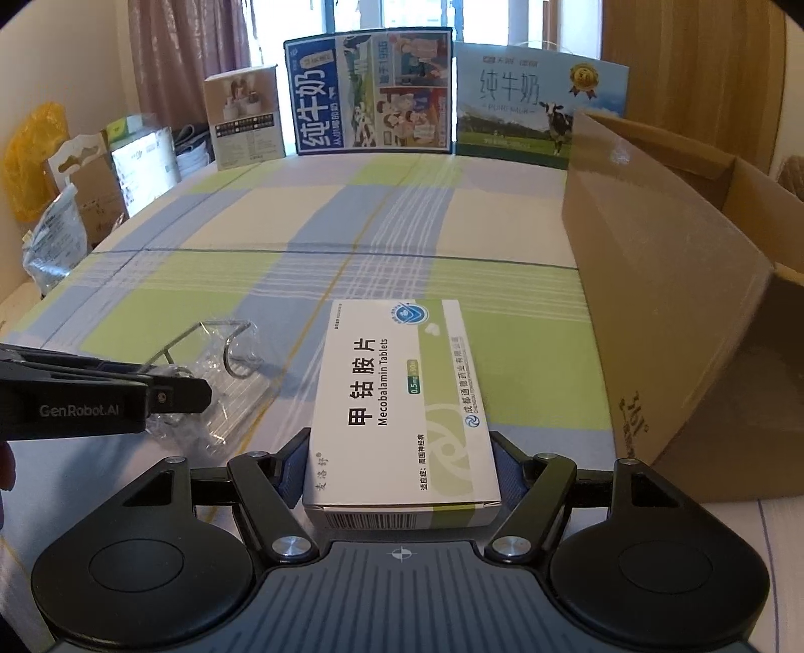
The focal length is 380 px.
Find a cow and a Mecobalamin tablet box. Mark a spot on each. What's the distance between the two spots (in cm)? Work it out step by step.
Cow: at (559, 123), depth ≈ 47.1 cm
Mecobalamin tablet box: at (400, 445), depth ≈ 12.4 cm
Gap across the image ≈ 45.3 cm
Depth gap = 47.1 - 12.4 = 34.7 cm
Straight-line distance = √(gap across the image² + depth gap²) = √(45.3² + 34.7²) = 57.1 cm
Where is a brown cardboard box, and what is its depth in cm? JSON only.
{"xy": [688, 245], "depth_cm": 10.9}
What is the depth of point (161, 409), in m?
0.14
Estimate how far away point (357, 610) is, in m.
0.04
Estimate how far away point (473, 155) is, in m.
0.56
